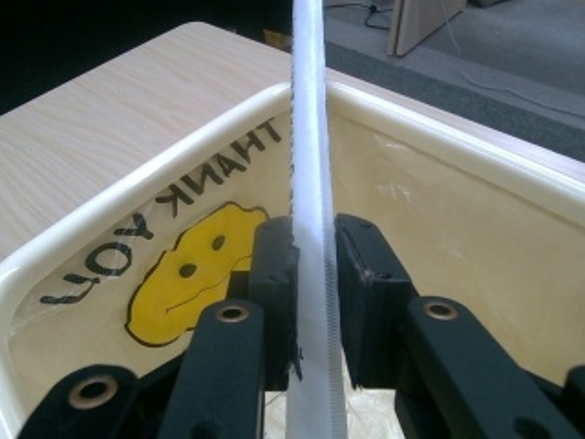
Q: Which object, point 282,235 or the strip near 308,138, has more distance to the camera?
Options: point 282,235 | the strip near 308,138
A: the strip near 308,138
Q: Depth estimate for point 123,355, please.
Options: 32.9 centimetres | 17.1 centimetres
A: 17.1 centimetres
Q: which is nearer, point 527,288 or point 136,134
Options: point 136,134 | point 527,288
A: point 527,288
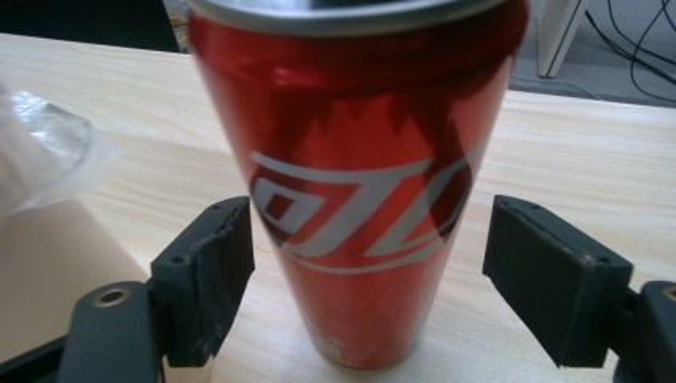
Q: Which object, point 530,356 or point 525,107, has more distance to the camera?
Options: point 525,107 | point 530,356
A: point 525,107
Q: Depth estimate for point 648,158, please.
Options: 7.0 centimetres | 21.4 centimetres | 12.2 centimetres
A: 21.4 centimetres
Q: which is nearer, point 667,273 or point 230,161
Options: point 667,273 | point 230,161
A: point 667,273
